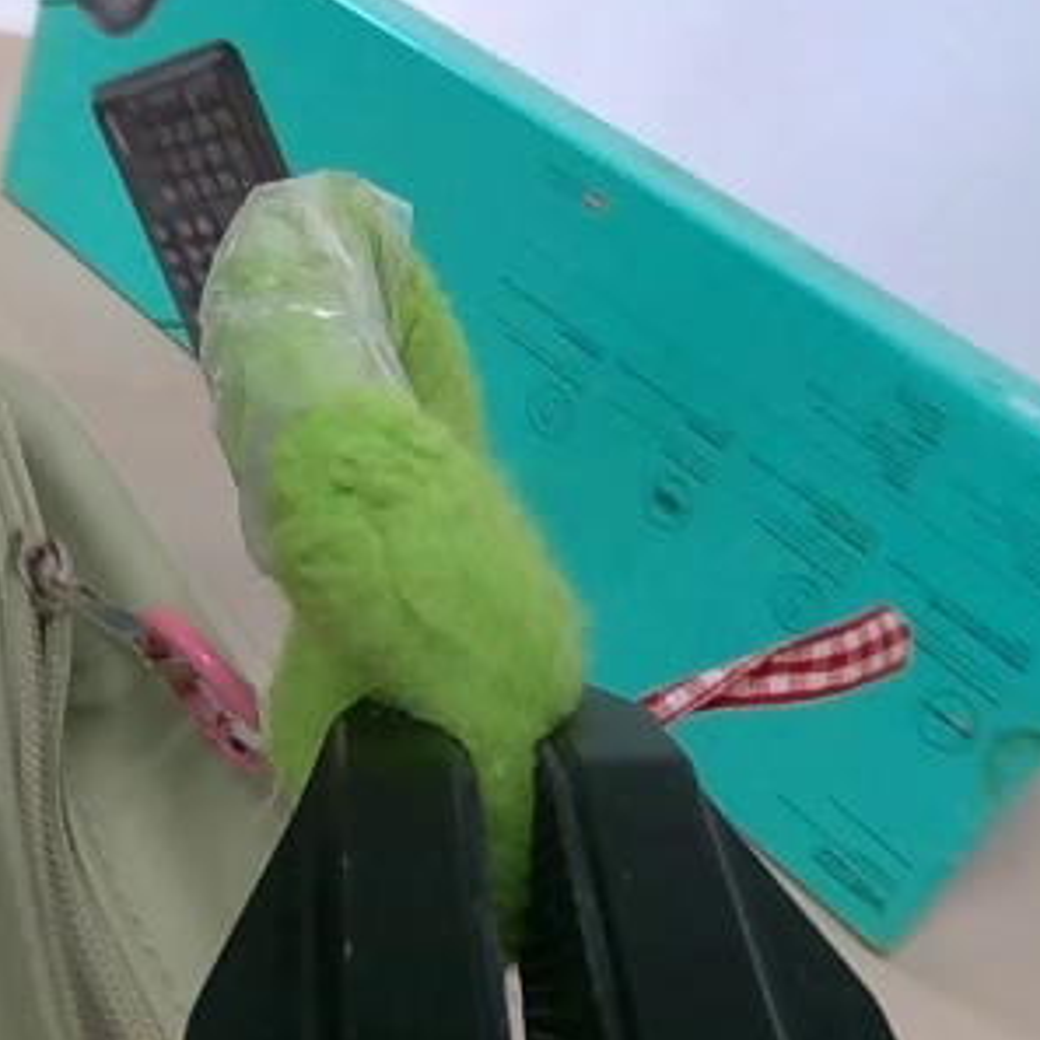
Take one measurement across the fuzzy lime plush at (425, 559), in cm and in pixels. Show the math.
True span ≈ 1.7 cm
Endpoints: (281, 584), (540, 541)
Span in pixels = √((540 − 281)² + (584 − 541)²) = 263 px
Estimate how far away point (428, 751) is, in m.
0.077
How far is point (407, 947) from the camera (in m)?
0.065
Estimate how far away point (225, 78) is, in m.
0.525
